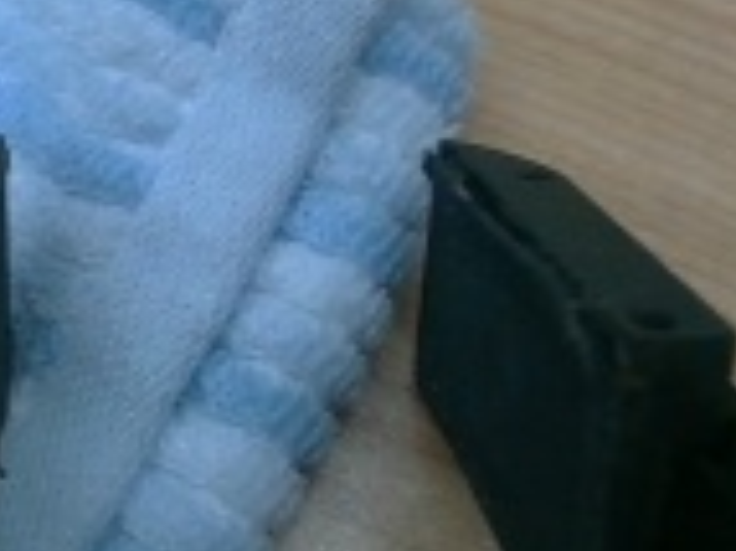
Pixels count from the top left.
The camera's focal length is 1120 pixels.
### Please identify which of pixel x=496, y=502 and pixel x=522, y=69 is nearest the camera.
pixel x=496, y=502

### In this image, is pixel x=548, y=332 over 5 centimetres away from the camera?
yes

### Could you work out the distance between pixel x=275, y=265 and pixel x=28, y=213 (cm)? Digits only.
2.3

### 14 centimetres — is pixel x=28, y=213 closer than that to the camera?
yes

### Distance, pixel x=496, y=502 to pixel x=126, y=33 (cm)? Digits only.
4.9

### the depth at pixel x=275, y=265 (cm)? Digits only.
10.0

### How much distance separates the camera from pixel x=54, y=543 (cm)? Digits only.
8.6

